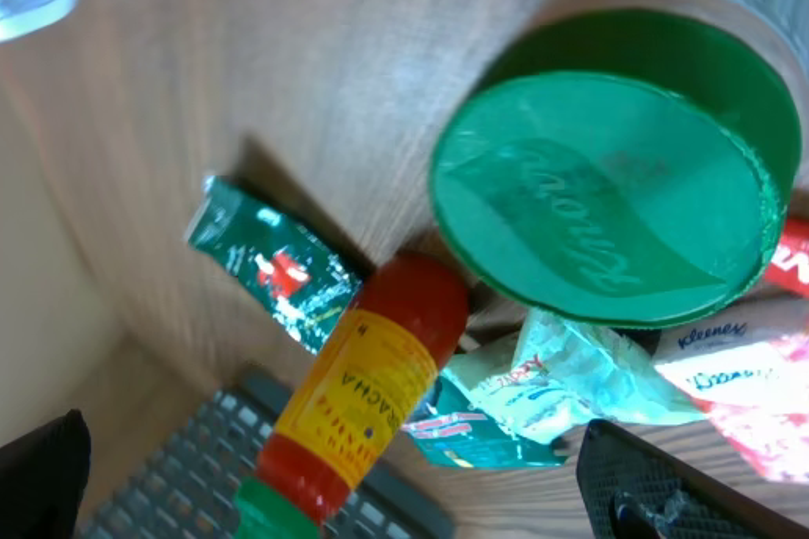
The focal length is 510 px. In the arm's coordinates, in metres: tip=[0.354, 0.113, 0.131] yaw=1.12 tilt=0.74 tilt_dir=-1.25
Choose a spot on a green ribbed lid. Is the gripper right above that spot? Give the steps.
Green ribbed lid: at (615, 157)
Going straight down, the gripper lands at: (467, 240)
Error right in the picture ≈ 0.020 m
Error up in the picture ≈ 0.036 m
Picture right, in the arm's axes = (cos(yaw), sin(yaw)) = (cos(1.12), sin(1.12)) = (0.436, 0.900)
Picture up, in the arm's axes = (-sin(yaw), cos(yaw)) = (-0.900, 0.436)
Move = error right * picture right + error up * picture up = 0.020 * (0.436, 0.900) + 0.036 * (-0.900, 0.436) = (-0.024, 0.034) m
New position = tip + move = (0.354, 0.113) + (-0.024, 0.034) = (0.330, 0.147) m
Distance to move = sqrt((-0.024)^2 + 0.034^2) = 0.042 m
Lined up (within 0.02 m)? 0.042 >= 0.02, so no
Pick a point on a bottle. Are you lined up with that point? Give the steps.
Bottle: at (381, 359)
Going straight down, the gripper lands at: (467, 240)
Error right in the picture ≈ -0.023 m
Error up in the picture ≈ -0.122 m
Picture right, in the arm's axes = (cos(yaw), sin(yaw)) = (cos(1.12), sin(1.12)) = (0.436, 0.900)
Picture up, in the arm's axes = (-sin(yaw), cos(yaw)) = (-0.900, 0.436)
Move = error right * picture right + error up * picture up = -0.023 * (0.436, 0.900) + (-0.122) * (-0.900, 0.436) = (0.100, -0.074) m
New position = tip + move = (0.354, 0.113) + (0.100, -0.074) = (0.454, 0.039) m
Distance to move = sqrt(0.100^2 + (-0.074)^2) = 0.124 m
Lined up (within 0.02 m)? 0.124 >= 0.02, so no
